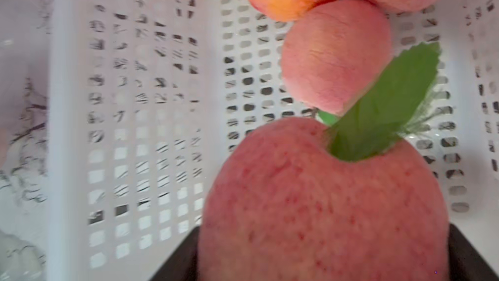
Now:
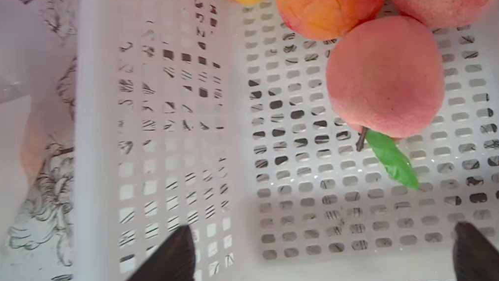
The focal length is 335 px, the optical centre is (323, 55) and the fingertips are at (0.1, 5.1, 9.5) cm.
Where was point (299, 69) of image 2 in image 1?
[270, 48]
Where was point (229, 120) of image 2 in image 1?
[204, 94]
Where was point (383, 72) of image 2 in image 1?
[324, 55]
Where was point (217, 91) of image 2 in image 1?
[192, 67]
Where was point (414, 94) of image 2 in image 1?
[353, 77]
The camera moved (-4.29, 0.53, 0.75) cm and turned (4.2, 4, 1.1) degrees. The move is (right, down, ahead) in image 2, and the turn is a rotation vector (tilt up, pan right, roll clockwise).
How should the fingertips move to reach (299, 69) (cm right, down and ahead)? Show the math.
Match in image 1: (270, 48)
Lens distortion: small
Corrected for the turn = (270, 48) rotated by (-4.2, -4, -1.1) degrees = (246, 74)
Shift in x = 246 - 299 = -53 px
Pixels from centre = 246 - 323 = -77 px
Depth = (focal length * move right - pixels from centre * move ahead) / shift = (335 * (-4.29) - (-77) * 0.75) / (-53) = (-1437.15 - (-57.75)) / (-53) = -1379.4 / (-53) = 26.0 cm
Right of the camera = (x - centre x) * depth / focal length = (299 - 323) * 26.0 / 335 = -1.9 cm
Down from the camera = (y - centre y) * depth / focal length = (69 - 55) * 26.0 / 335 = 1.1 cm
Offset = (right, down, depth) - fingertips = (-1.9, 1.1, 26.0) - (0.1, 5.1, 9.5) = (-2.0, -4.0, 16.5) cm
Between the fingers? no
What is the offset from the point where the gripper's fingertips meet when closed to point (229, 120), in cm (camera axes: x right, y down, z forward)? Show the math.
Match in image 1: (204, 94)
Lens distortion: small
Corrected for the turn = (204, 94) rotated by (-4.2, -4, -1.1) degrees = (176, 123)
Shift in x = 176 - 229 = -53 px
Pixels from centre = 176 - 323 = -147 px
Depth = (focal length * move right - pixels from centre * move ahead) / shift = (335 * (-4.29) - (-147) * 0.75) / (-53) = (-1437.15 - (-110.25)) / (-53) = -1326.9 / (-53) = 25.0 cm
Right of the camera ~ -7.0 cm
Down from the camera ~ 4.5 cm
Offset = (right, down, depth) - fingertips = (-7.0, 4.5, 25.0) - (0.1, 5.1, 9.5) = (-7.1, -0.6, 15.5) cm
Between the fingers? no
